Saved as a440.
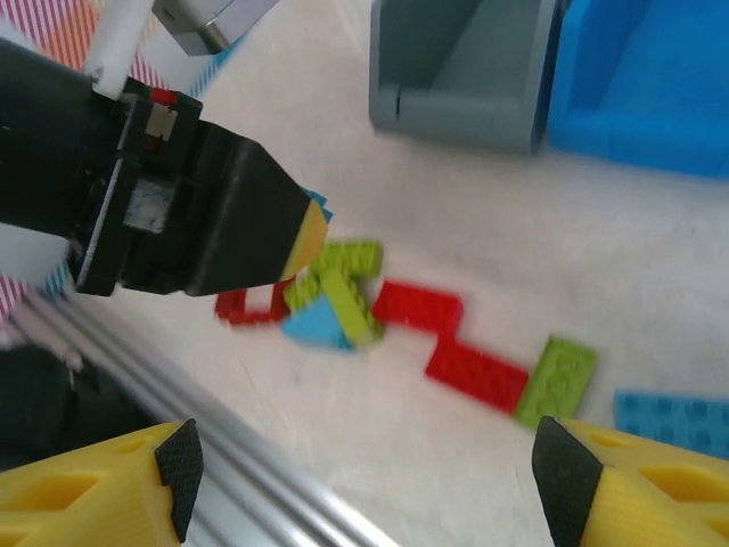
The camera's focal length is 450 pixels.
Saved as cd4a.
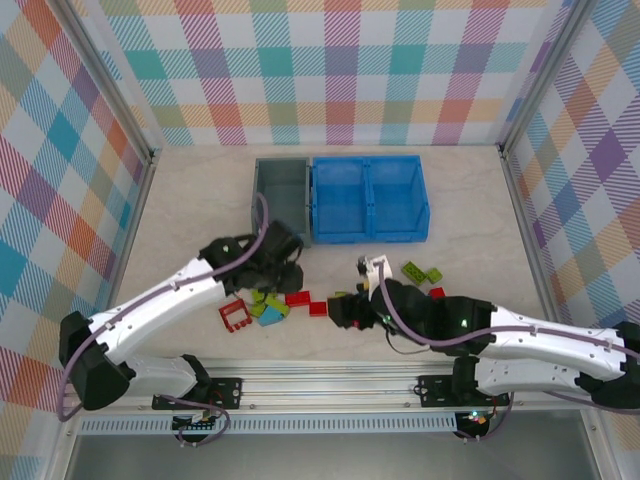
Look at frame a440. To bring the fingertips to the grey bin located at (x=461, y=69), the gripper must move 0.101 meters to the right, 0.059 meters up and 0.432 meters forward.
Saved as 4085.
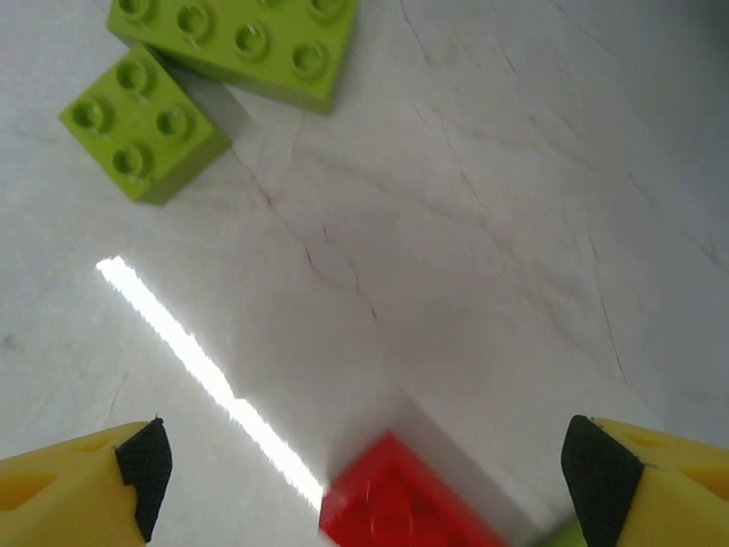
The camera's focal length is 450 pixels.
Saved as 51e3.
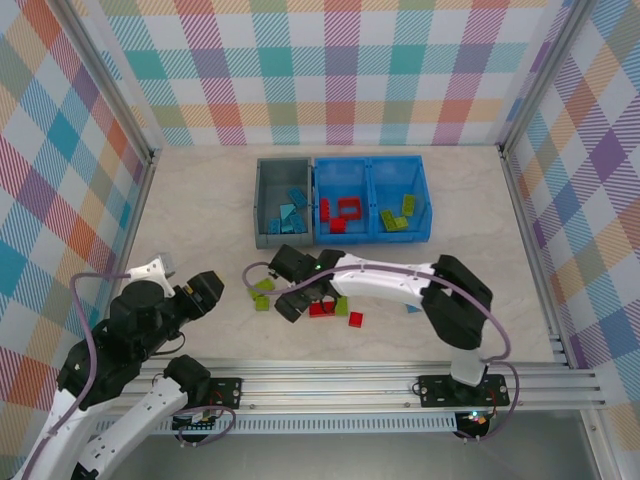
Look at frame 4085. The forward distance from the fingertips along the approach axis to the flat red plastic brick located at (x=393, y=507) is 0.020 meters.
